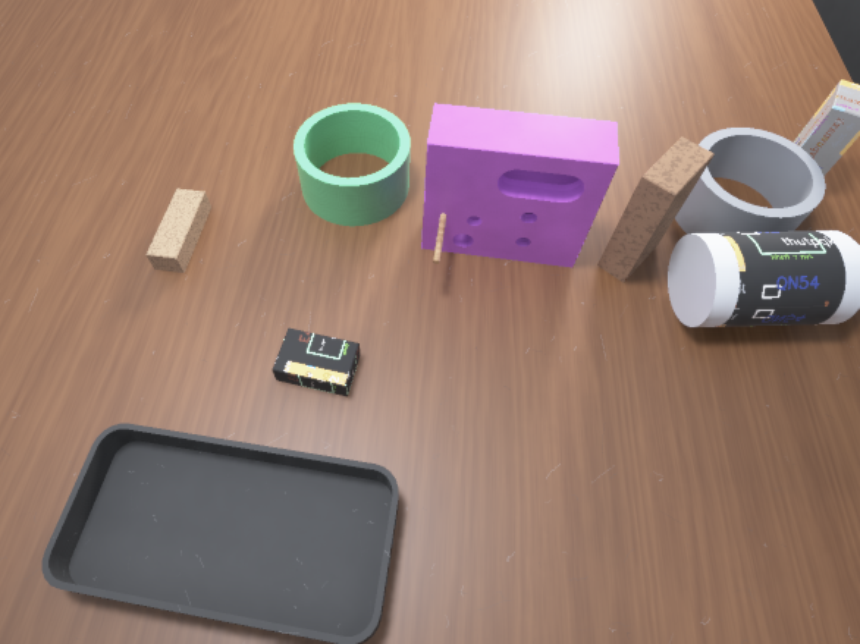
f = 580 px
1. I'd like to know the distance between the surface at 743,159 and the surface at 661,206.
16.8 cm
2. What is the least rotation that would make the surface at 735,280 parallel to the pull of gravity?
55°
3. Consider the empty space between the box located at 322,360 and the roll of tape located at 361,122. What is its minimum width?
11.0 cm
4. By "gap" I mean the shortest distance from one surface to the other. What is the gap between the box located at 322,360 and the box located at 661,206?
19.7 cm
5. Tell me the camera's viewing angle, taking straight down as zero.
30°
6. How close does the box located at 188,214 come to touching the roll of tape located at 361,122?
7.7 cm
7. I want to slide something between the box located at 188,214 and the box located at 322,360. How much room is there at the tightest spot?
10.6 cm
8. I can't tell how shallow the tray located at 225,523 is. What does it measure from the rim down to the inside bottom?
2.3 cm
